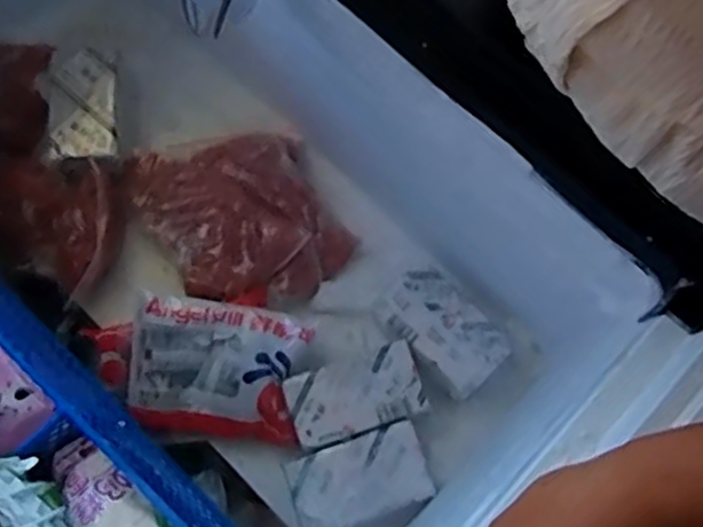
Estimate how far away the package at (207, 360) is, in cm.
68.0
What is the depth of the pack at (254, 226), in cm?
71.7
